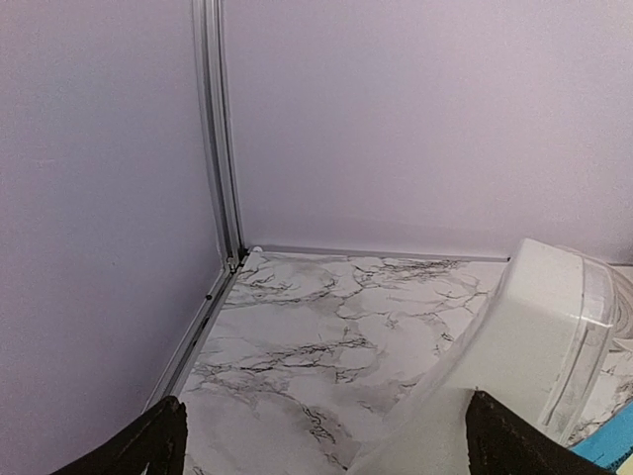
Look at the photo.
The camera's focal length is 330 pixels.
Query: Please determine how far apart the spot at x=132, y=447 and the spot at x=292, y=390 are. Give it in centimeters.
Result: Looks like 22.7 cm.
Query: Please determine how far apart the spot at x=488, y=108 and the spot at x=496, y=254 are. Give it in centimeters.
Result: Looks like 22.0 cm.
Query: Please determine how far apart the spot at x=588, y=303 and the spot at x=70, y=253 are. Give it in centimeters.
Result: Looks like 29.6 cm.
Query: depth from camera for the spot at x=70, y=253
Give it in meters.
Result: It's about 0.203 m away.
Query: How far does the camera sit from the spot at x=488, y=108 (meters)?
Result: That's 0.367 m.
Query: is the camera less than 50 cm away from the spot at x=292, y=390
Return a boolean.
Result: True
